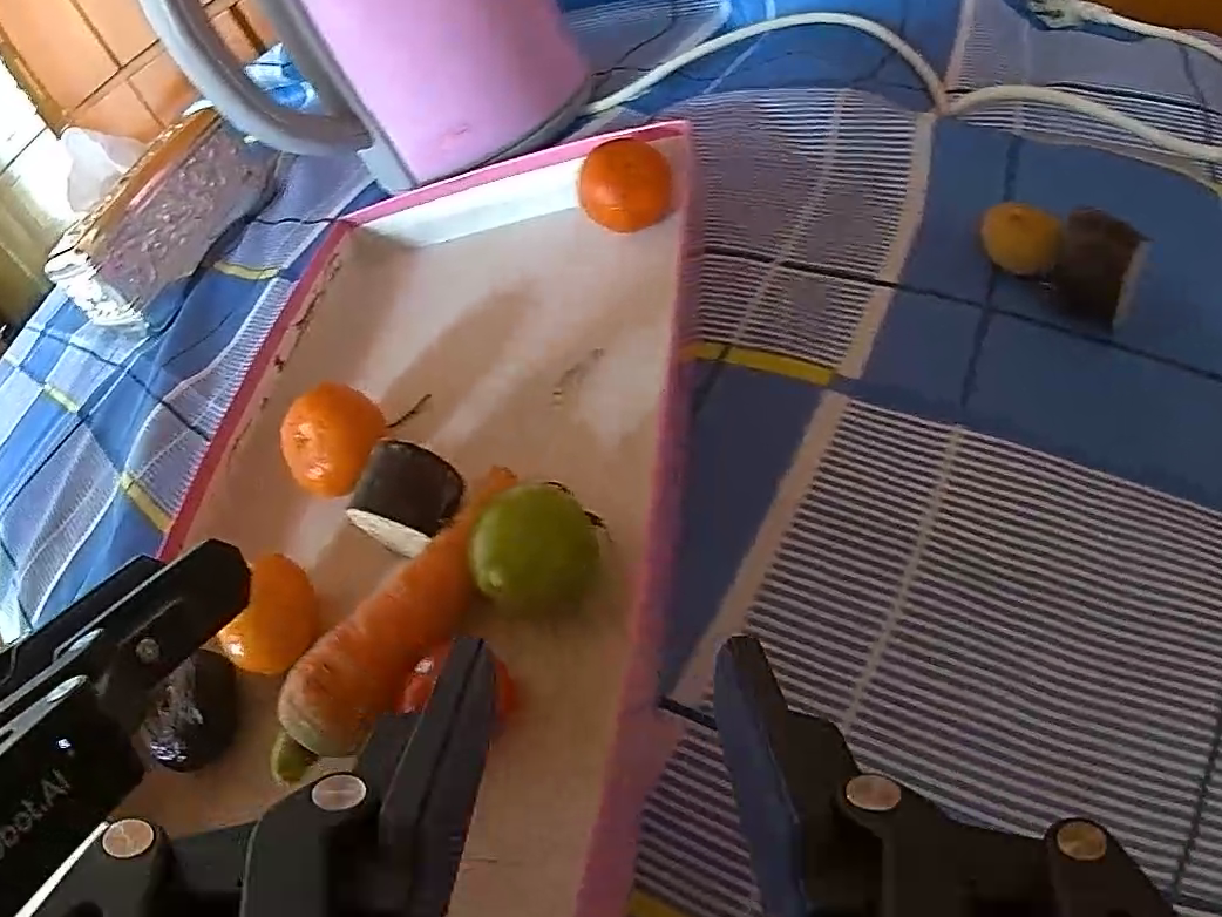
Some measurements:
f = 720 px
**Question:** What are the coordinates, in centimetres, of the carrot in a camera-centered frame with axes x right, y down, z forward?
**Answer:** (-6.5, 5.5, 17.0)

